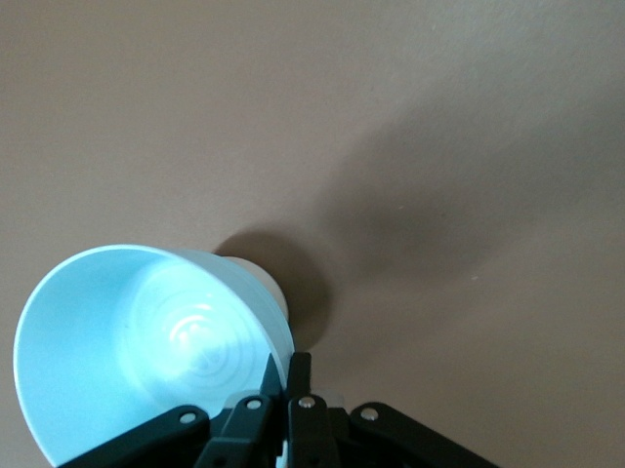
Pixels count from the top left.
the spot at pixel (116, 406) range from camera: 0.174 m.
the spot at pixel (177, 112) to the blue bowl at (146, 351) straight line: 0.195 m.
depth to the blue bowl at (146, 351): 0.186 m.
the spot at pixel (132, 270) depth value: 0.177 m.
